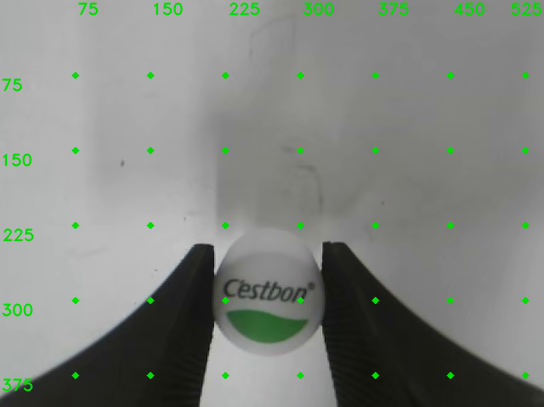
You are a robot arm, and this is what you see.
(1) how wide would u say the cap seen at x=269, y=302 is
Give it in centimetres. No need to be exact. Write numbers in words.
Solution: three centimetres
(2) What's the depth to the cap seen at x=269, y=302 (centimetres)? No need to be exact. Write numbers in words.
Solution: eleven centimetres
